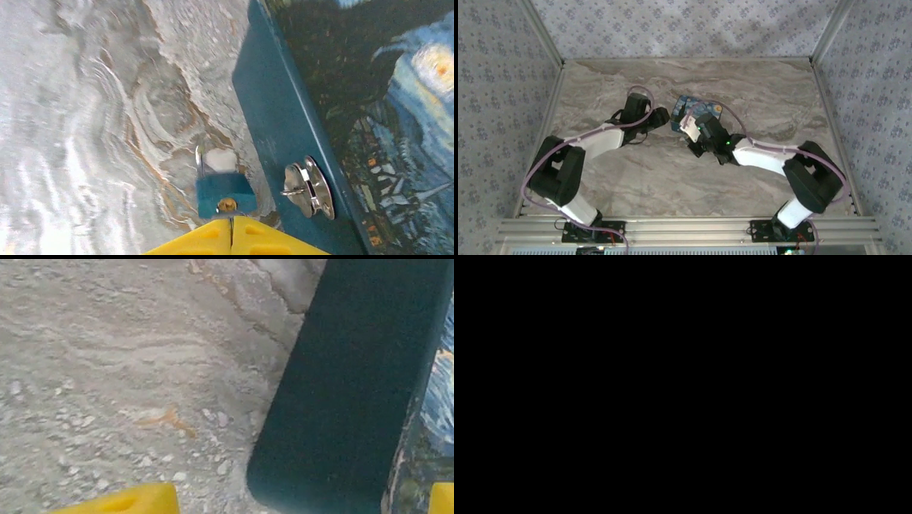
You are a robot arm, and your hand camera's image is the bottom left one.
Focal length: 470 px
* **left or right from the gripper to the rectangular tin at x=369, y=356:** Right.
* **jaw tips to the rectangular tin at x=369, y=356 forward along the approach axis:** 5.4 centimetres.
